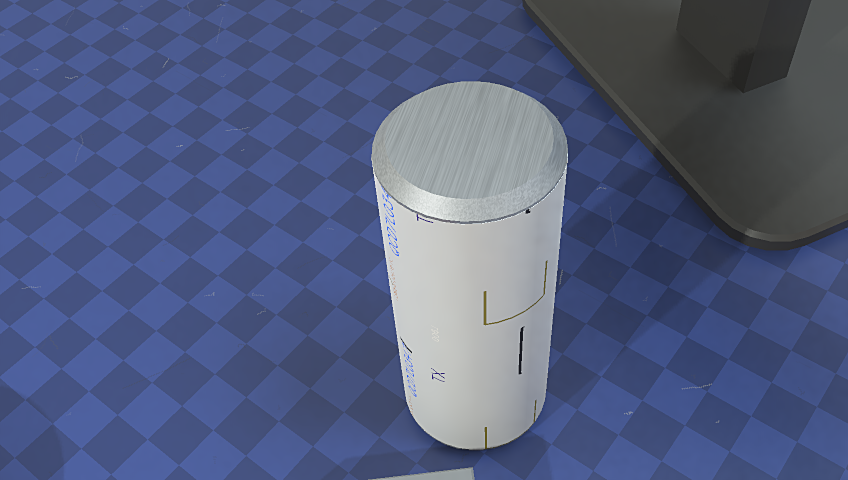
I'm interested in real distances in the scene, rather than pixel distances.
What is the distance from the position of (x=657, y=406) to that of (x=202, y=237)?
207 millimetres

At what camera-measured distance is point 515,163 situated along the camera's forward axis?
234mm

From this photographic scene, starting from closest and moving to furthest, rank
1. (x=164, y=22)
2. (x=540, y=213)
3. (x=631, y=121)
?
(x=540, y=213) → (x=631, y=121) → (x=164, y=22)

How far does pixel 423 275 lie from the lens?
0.251 metres

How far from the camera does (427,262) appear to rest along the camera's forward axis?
0.245 meters

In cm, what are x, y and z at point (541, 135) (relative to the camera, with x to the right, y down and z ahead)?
(3.1, -2.8, 24.0)

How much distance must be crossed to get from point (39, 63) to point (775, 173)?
379mm

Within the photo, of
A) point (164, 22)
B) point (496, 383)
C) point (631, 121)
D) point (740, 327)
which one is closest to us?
point (496, 383)

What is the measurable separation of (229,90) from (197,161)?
51 mm

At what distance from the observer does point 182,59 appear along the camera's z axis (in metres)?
0.483

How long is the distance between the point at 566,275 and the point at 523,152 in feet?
0.490

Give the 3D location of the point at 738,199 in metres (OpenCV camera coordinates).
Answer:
(0.134, -0.017, 0.385)

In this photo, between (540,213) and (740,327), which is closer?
(540,213)

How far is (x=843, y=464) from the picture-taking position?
1.041 ft

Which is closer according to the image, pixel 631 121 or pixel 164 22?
pixel 631 121

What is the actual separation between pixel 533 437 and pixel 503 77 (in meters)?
0.201

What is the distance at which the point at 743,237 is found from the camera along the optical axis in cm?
37.7

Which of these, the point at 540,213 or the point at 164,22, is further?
the point at 164,22

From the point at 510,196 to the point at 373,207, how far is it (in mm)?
185

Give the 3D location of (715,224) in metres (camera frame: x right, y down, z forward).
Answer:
(0.125, -0.007, 0.387)

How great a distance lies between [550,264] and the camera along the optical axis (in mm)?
261

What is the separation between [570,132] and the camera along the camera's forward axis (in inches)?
16.97

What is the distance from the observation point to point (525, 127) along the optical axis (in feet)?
0.795
